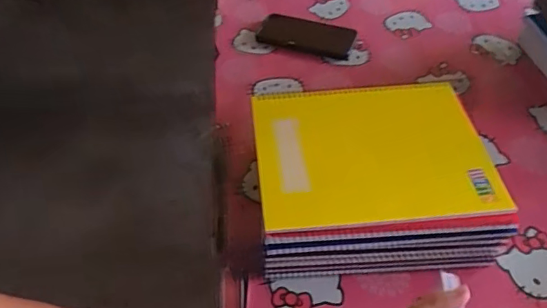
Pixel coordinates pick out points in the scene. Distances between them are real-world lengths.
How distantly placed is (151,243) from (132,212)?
0.141m

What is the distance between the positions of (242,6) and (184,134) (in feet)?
3.108

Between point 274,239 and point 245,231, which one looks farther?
point 245,231

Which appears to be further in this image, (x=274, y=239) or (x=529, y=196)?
(x=529, y=196)

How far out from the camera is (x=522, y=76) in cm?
77.0

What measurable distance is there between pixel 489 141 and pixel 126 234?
4.867 ft

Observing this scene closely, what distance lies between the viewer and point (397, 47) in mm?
834

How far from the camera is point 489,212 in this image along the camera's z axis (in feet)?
1.601

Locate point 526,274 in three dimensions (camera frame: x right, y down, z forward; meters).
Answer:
(0.276, 0.131, 0.537)

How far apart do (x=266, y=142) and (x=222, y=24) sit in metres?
0.329

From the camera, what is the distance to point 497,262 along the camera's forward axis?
54.3cm

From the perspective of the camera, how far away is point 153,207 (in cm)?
184.2

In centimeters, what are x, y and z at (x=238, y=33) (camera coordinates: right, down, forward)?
(-6.0, -20.9, 85.8)

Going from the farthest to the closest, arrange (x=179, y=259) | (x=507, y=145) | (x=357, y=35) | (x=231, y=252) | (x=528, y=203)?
(x=179, y=259) > (x=357, y=35) > (x=507, y=145) > (x=528, y=203) > (x=231, y=252)

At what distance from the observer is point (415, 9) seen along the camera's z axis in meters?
0.901

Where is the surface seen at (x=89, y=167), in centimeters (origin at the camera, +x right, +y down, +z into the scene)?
(-71.0, 5.4, 190.8)

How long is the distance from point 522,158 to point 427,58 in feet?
0.787

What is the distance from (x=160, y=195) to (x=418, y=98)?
1390 millimetres

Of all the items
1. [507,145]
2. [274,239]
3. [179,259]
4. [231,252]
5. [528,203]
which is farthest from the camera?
[179,259]

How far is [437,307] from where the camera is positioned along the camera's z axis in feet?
0.903

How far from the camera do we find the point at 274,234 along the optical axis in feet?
1.576

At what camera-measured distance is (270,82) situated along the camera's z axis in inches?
30.53

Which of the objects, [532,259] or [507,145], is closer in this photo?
[532,259]
